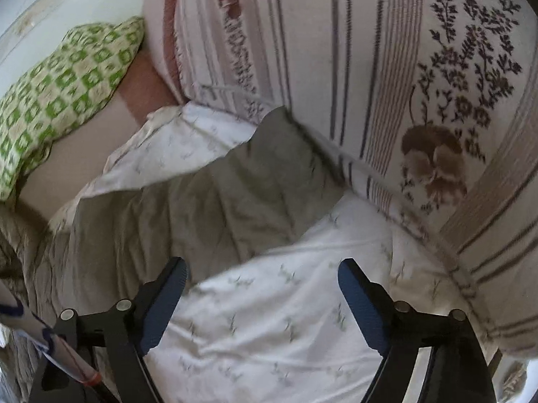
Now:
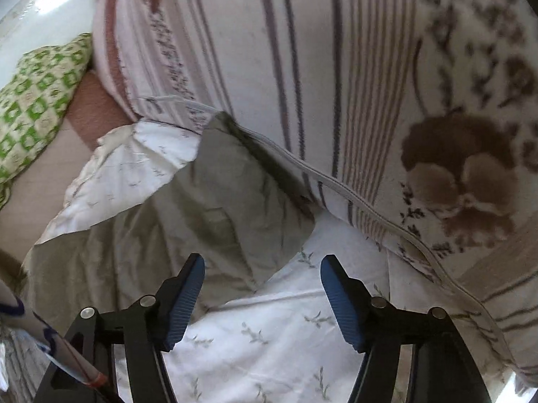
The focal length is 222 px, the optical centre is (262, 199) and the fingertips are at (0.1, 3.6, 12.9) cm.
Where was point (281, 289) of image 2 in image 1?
[313, 240]
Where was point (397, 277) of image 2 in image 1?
[398, 239]
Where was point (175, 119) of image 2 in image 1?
[228, 106]
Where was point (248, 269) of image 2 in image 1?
[291, 224]
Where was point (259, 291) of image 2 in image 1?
[296, 241]
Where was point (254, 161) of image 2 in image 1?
[306, 145]
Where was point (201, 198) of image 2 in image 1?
[255, 170]
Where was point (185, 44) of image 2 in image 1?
[259, 49]
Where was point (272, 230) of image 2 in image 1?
[313, 193]
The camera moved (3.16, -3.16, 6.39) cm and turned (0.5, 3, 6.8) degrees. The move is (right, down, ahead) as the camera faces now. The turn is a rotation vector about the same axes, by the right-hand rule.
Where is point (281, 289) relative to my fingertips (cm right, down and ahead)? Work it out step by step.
Same point in image 1: (313, 240)
Lens distortion: small
Without the rotation = (313, 240) rotated by (-0.5, -3, -6.8) degrees = (306, 236)
Parallax in y = 236 - 289 = -53 px
Pixels from centre = 236 - 199 = 37 px
Depth = (focal length * move down - pixels from centre * move ahead) / parallax = (222 * (-3.16) - 37 * 6.39) / (-53) = (-701.52 - 236.43) / (-53) = -937.95 / (-53) = 17.7 cm
Right of the camera: about 1.6 cm
Down from the camera: about 7.6 cm
Offset = (right, down, depth) - fingertips = (1.6, 7.6, 17.7) - (0.1, 3.6, 12.9) = (1.5, 4.0, 4.8) cm
Between the fingers? no
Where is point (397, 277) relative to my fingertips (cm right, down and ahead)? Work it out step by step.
Same point in image 1: (398, 239)
Lens distortion: too large to triangulate
Depth by eye: about 13.5 cm
Right of the camera: about 10.0 cm
Down from the camera: about 5.8 cm
Offset = (right, down, depth) - fingertips = (10.0, 5.8, 13.5) - (0.1, 3.6, 12.9) = (9.9, 2.2, 0.6) cm
Between the fingers? no
